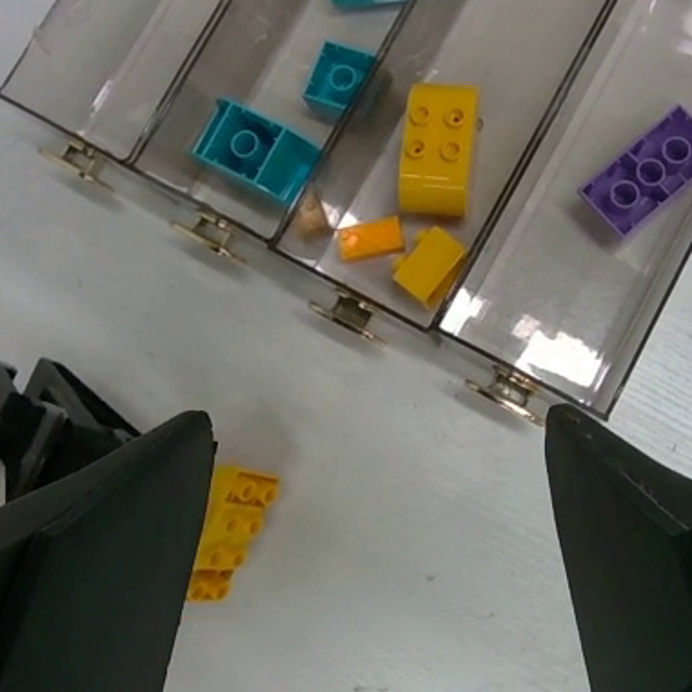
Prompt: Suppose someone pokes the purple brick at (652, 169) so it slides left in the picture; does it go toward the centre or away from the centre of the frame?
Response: Toward the centre

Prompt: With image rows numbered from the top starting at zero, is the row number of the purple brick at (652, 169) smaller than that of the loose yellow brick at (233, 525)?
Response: Yes

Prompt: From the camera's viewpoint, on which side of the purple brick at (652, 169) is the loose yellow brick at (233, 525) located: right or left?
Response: Left

